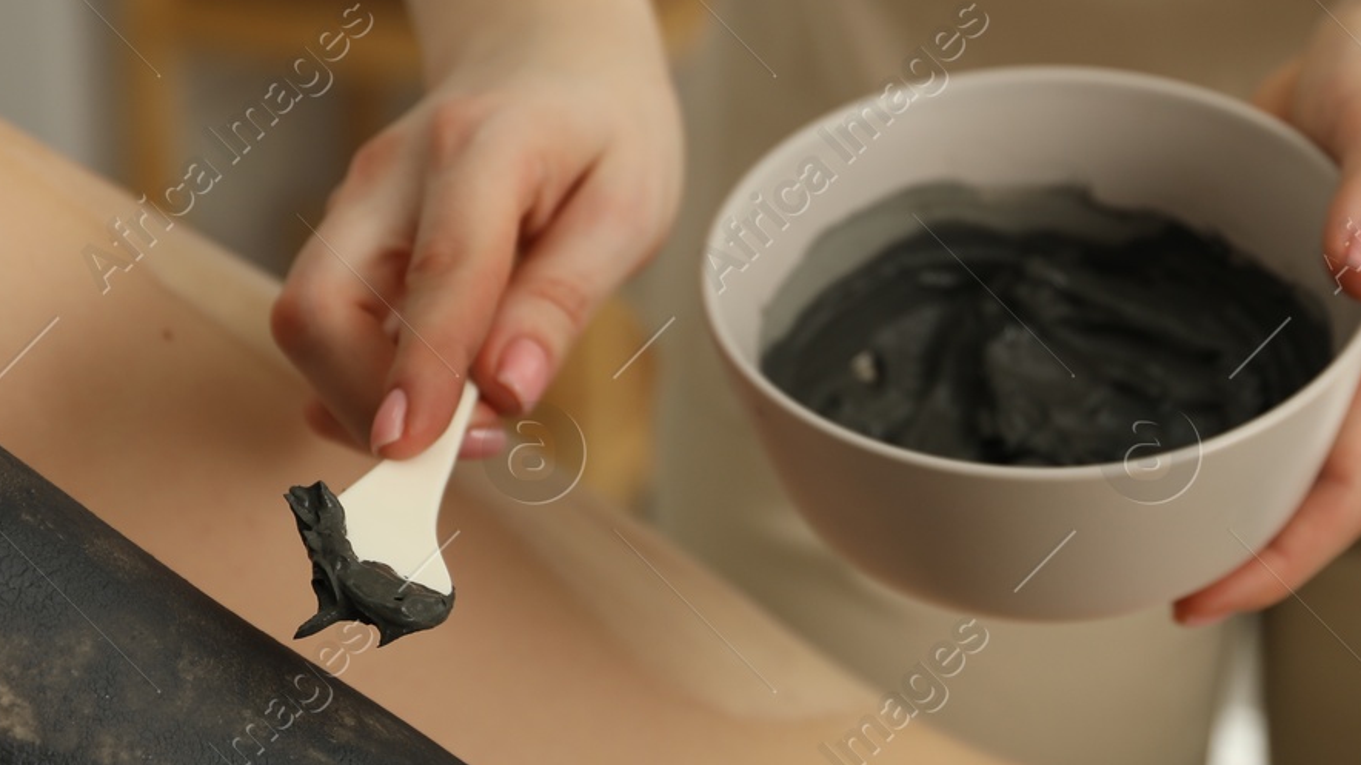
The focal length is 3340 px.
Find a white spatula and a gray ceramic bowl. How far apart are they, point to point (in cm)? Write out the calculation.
White spatula: at (385, 539), depth ≈ 72.4 cm
Gray ceramic bowl: at (1030, 505), depth ≈ 72.0 cm
Gap across the image ≈ 14.0 cm
Depth gap = 72.4 − 72.0 = 0.4 cm
Total distance = √(gap across the image² + depth gap²) = √(14.0² + 0.4²) = 14.0 cm
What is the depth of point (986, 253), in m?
0.871
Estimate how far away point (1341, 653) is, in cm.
101.9
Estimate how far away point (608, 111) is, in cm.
82.7
